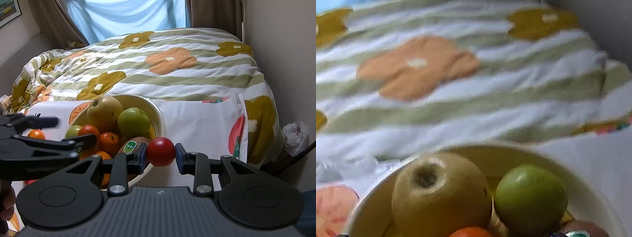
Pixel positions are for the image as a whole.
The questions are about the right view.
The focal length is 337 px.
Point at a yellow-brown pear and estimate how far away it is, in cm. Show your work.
Position in the image: (439, 194)
Edge pixels: (394, 225), (483, 174)
Span in pixels = √((483 − 394)² + (225 − 174)²) = 103 px
True span ≈ 7.2 cm
Distance from the camera = focal length × true span ÷ span in pixels = 337 × 7.2 ÷ 103 = 23.6 cm
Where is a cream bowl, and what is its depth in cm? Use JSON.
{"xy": [586, 197], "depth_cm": 24.3}
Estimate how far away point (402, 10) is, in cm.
100.3
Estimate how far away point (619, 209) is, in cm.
26.4
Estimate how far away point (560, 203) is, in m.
0.228
